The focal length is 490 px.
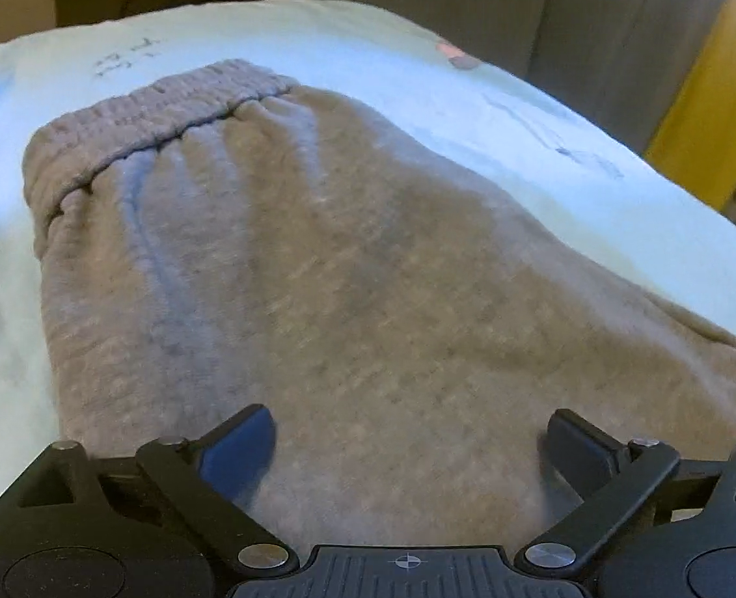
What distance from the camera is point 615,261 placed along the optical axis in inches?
12.09

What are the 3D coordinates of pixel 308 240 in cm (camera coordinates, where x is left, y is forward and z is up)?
(2.3, 18.6, 2.2)

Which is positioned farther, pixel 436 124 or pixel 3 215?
pixel 436 124

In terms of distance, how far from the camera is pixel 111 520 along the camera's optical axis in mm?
64

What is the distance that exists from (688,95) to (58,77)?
110.1 cm

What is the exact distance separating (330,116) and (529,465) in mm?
176

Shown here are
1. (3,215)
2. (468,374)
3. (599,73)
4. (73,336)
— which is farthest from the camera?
(599,73)

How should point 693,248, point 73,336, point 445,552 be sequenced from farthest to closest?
point 693,248 > point 73,336 > point 445,552

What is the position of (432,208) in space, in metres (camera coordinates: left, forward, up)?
(-0.027, 0.203, 0.038)

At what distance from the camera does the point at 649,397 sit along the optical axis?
0.17 metres

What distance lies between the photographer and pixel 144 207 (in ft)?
0.55

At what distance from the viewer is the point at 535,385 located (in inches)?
6.80

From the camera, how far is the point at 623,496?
72 mm

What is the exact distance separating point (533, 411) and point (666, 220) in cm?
30.3

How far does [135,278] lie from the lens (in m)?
0.14

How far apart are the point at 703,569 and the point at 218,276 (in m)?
0.16

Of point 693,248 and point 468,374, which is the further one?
point 693,248

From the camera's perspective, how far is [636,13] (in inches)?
31.16

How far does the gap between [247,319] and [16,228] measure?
6.39 inches

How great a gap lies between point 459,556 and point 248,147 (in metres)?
0.18

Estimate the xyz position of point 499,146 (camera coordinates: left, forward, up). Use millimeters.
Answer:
(-112, 398, 133)

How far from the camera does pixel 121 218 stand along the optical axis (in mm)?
156
